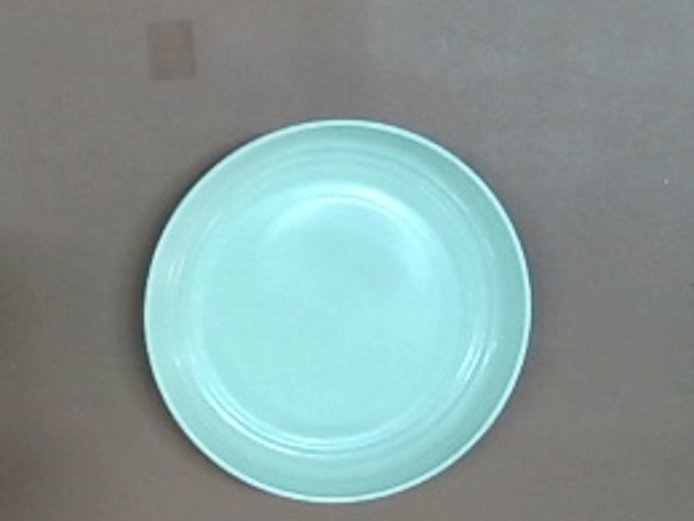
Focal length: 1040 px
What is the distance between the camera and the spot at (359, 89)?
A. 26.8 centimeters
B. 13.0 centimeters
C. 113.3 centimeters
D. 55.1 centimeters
D. 55.1 centimeters
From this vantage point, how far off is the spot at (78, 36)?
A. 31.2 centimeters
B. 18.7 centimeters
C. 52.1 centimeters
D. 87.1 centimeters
C. 52.1 centimeters
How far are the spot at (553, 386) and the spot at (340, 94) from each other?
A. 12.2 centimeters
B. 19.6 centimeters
B. 19.6 centimeters
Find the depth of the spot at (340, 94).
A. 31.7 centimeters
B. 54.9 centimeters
B. 54.9 centimeters
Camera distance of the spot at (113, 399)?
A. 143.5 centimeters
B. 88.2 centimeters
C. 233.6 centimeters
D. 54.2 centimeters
D. 54.2 centimeters
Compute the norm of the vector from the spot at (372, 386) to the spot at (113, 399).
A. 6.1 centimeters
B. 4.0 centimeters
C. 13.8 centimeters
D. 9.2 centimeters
C. 13.8 centimeters
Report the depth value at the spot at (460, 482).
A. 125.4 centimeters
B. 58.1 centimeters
B. 58.1 centimeters
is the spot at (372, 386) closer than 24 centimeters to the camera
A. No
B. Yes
A. No
